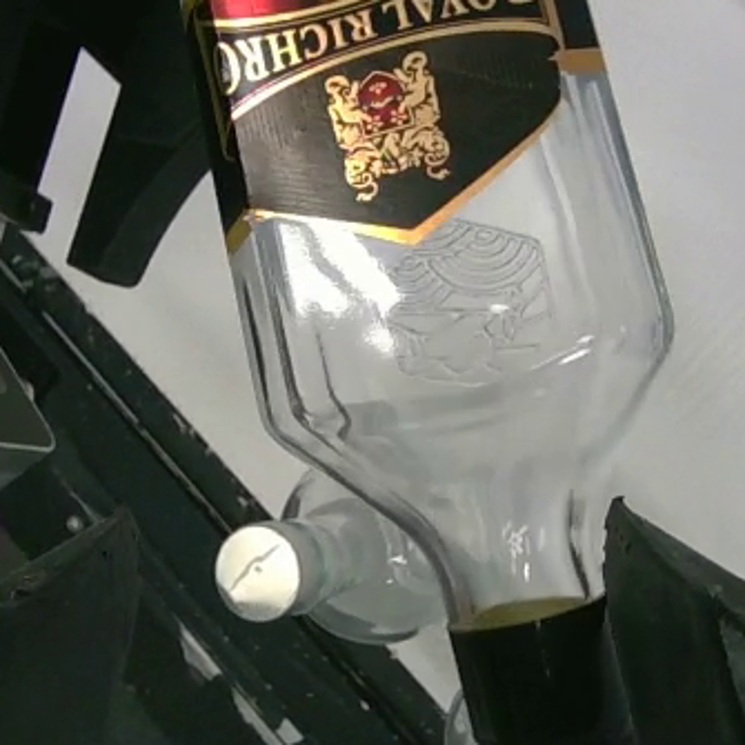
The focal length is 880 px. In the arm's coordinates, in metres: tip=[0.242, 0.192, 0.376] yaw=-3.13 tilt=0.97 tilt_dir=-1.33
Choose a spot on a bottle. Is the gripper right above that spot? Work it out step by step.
Bottle: pixel (454, 308)
Where the gripper would land: (599, 486)
Error right in the picture ≈ 0.018 m (as if seen from straight overhead; perspective puts the point's pixel left of the landing spot)
Error up in the picture ≈ 0.035 m
Picture right, in the arm's axes = (cos(yaw), sin(yaw)) = (cos(-3.13), sin(-3.13)) = (-1.000, -0.012)
Picture up, in the arm's axes = (-sin(yaw), cos(yaw)) = (0.012, -1.000)
Move = error right * picture right + error up * picture up = 0.018 * (-1.000, -0.012) + 0.035 * (0.012, -1.000) = (-0.018, -0.035) m
Target = tip + move = (0.242, 0.192) + (-0.018, -0.035) = (0.224, 0.157) m
Length of the move = sqrt((-0.018)^2 + (-0.035)^2) = 0.039 m
Lined up (within 0.02 m)? 0.039 >= 0.02, so no
